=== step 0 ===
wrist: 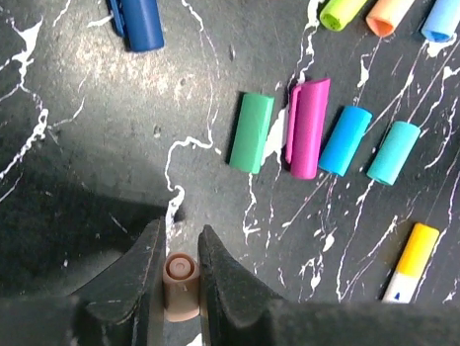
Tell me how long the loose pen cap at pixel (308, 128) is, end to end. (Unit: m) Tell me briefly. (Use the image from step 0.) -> Somewhere around 0.040 m.
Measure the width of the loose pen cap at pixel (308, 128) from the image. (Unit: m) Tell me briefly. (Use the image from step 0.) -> Looks like 0.014 m.
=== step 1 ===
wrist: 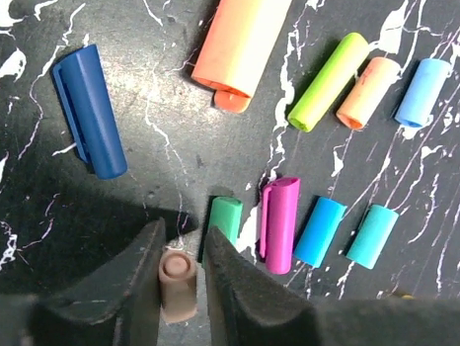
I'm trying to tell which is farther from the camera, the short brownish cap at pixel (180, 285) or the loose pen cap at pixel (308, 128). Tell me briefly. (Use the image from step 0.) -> I think the loose pen cap.
